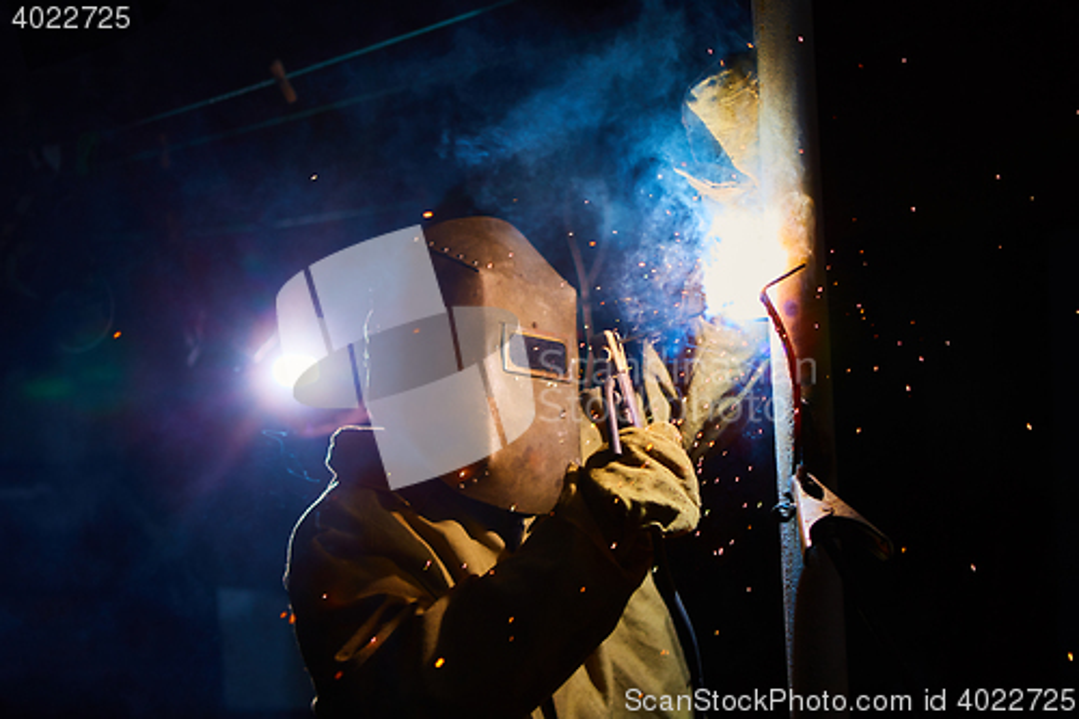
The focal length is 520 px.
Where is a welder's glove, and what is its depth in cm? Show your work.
Position in the image: (644, 484)
Endpoints: (579, 484), (695, 482)
Apparent span = sqrt((695 - 579)^2 + (484 - 482)^2) = 116 px
Physical span: about 11.8 cm
Depth = focal length * physical span / apparent span = 520 * 11.8 / 116 = 52.9 cm
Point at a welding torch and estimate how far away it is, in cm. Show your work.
Position in the image: (618, 389)
Endpoints: (609, 331), (620, 452)
Apparent span = sqrt((620 - 609)^2 + (452 - 331)^2) = 121 px
Physical span: about 15.4 cm
Depth = focal length * physical span / apparent span = 520 * 15.4 / 121 = 66.2 cm
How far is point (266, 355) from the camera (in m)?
0.85
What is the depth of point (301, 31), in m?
0.75
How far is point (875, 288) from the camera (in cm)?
52.8
